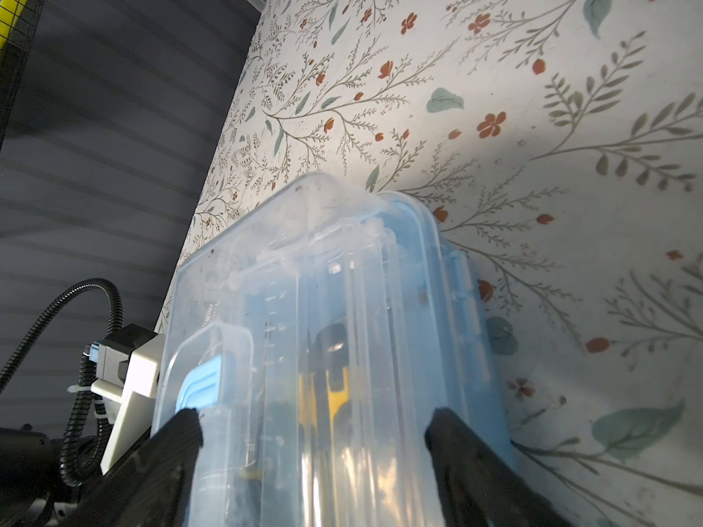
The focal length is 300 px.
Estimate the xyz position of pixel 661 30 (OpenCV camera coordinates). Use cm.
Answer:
(14.5, -10.3, 15.8)

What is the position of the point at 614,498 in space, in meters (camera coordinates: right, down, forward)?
(0.104, 0.088, 0.135)

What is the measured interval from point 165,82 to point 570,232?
0.62m

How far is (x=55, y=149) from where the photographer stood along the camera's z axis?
0.42 meters

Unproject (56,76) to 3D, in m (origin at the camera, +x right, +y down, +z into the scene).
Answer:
(-0.452, -0.269, 0.394)

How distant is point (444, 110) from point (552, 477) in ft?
0.70

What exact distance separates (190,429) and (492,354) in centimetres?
14.9

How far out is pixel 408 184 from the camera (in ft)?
0.77

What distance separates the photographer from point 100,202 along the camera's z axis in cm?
47.6

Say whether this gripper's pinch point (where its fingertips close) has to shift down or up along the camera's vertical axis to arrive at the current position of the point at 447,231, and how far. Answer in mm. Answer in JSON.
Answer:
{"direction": "up", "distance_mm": 69}

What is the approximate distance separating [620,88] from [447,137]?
0.284 feet

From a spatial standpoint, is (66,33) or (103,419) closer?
(103,419)

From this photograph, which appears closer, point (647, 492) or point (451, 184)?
point (647, 492)

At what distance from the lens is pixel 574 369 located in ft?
0.49

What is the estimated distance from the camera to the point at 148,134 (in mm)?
494

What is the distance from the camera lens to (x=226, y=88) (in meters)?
0.56

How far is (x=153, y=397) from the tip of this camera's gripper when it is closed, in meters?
0.17

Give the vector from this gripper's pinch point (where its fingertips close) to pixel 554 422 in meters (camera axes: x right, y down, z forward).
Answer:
(0.106, 0.020, 0.057)

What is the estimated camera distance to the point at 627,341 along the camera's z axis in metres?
0.14

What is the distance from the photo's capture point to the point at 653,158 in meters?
0.15

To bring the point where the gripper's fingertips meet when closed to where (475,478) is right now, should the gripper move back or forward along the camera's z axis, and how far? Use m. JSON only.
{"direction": "back", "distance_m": 0.020}

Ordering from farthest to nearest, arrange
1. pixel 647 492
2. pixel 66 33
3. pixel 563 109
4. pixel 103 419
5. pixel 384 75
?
pixel 66 33
pixel 384 75
pixel 103 419
pixel 563 109
pixel 647 492

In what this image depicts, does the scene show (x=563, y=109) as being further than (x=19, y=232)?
No

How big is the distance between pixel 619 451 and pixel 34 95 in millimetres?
706

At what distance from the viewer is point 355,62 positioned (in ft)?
1.01

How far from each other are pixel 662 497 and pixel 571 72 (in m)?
0.19

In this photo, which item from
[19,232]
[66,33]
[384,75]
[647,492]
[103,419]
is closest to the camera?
[647,492]
